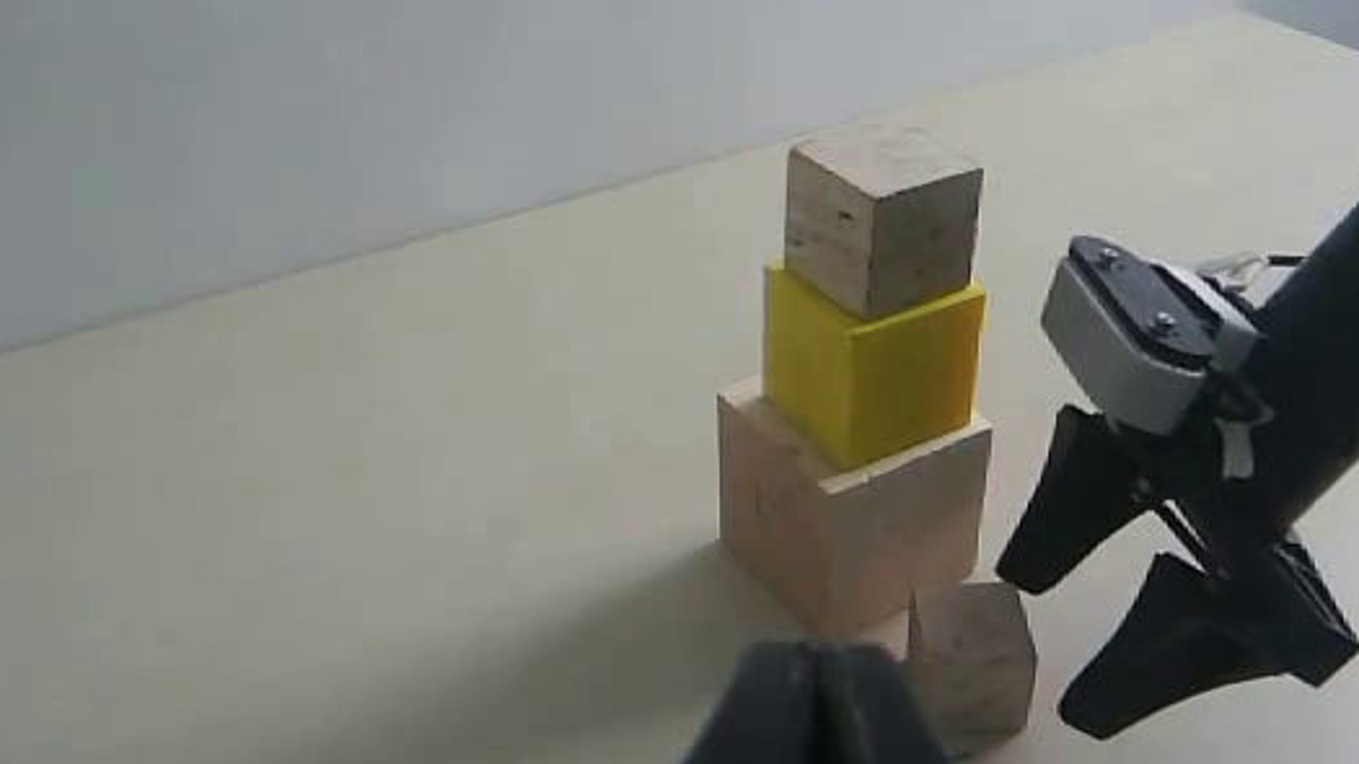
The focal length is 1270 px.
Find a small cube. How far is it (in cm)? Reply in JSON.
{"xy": [883, 203], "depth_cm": 42.1}
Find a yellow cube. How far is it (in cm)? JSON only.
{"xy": [873, 389], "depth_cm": 46.0}
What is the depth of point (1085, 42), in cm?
104.5
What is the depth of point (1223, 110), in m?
0.963
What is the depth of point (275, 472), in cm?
59.1
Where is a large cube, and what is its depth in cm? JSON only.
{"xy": [837, 545], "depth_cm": 47.9}
